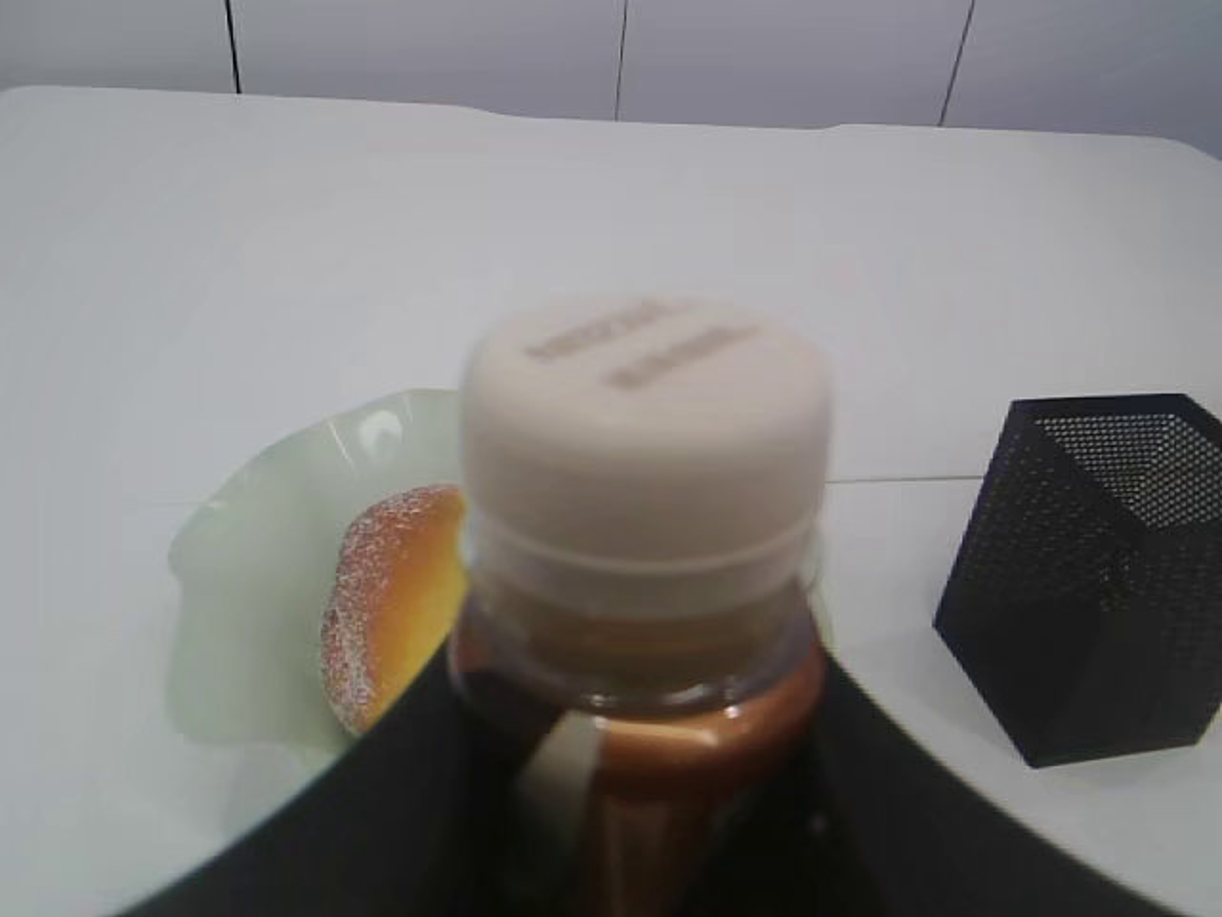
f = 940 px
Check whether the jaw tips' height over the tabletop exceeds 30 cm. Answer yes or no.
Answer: No.
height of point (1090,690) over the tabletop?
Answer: 3 cm.
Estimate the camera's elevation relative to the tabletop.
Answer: 28 cm.
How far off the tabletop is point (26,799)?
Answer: 0 cm.
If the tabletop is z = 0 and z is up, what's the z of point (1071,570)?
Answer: 8 cm.
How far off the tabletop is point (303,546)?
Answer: 3 cm.
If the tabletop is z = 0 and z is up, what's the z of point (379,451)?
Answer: 5 cm.
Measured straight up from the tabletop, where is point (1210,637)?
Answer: 5 cm.
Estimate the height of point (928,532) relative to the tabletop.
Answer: 0 cm.
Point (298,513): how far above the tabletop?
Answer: 4 cm.
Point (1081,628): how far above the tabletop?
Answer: 6 cm.
